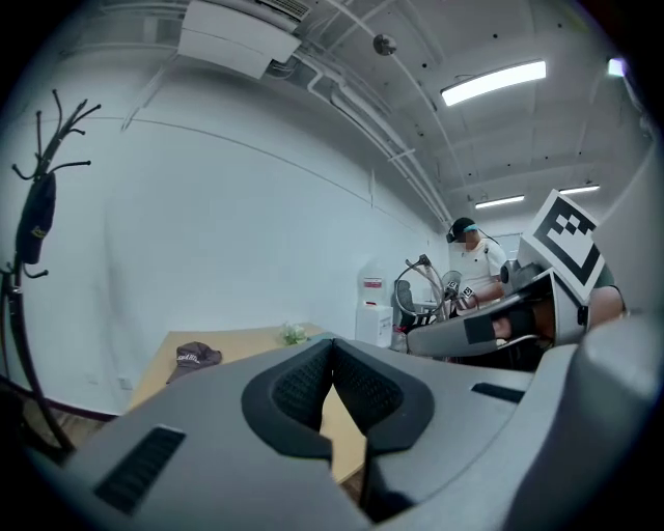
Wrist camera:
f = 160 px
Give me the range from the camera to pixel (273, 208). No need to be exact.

The estimated depth of pixel (273, 208) from the camera is 1.3 m.

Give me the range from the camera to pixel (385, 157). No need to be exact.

The estimated depth of pixel (385, 157) from the camera is 2.9 m.

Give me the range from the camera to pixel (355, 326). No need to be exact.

The estimated depth of pixel (355, 326) from the camera is 1.9 m.

